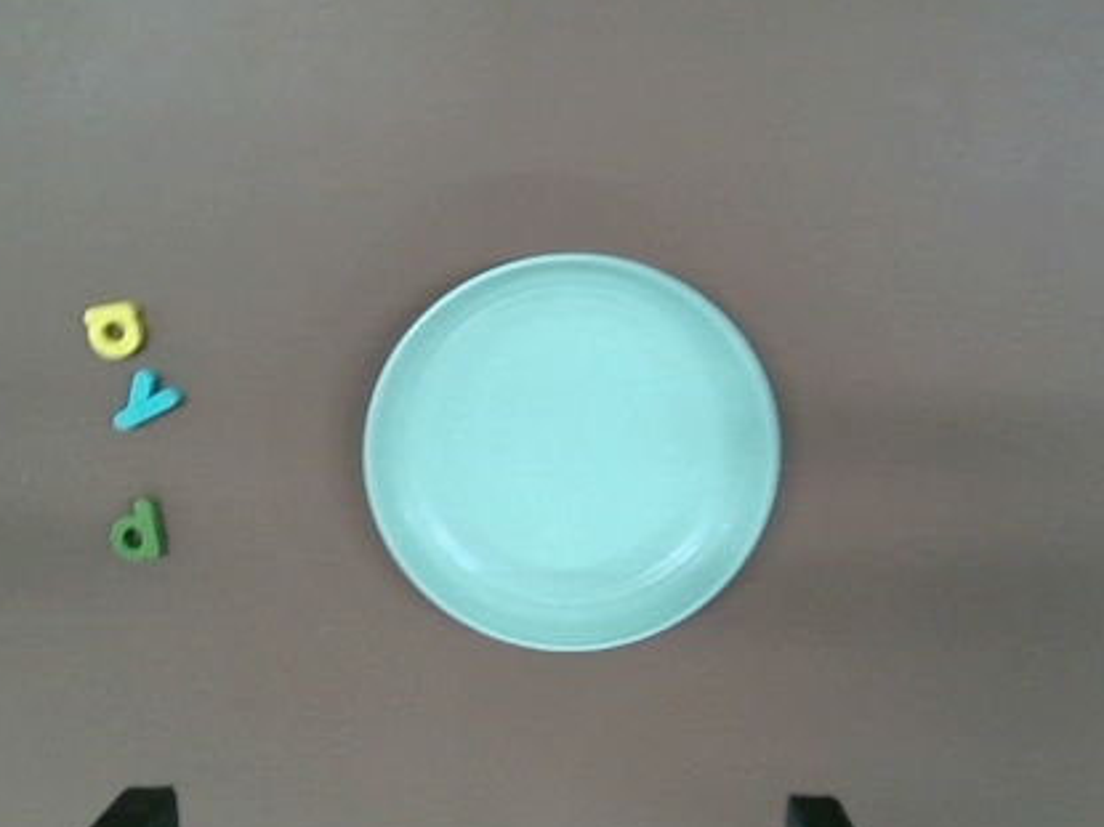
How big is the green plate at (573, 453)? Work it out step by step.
Actual span ≈ 20.0 cm
Edge pixels: (363, 452), (780, 452)
Apparent span = 780 - 363 = 417 px
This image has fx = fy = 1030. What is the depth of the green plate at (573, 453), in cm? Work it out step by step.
Distance = focal length · actual span / apparent span = 1030 · 20.0 / 417 = 49.4 cm
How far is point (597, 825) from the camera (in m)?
0.573
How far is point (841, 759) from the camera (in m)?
0.561
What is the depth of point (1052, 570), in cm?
53.2
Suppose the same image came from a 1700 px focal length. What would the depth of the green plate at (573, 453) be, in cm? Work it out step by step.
Distance = focal length · actual span / apparent span = 1700 · 20.0 / 417 = 81.5 cm
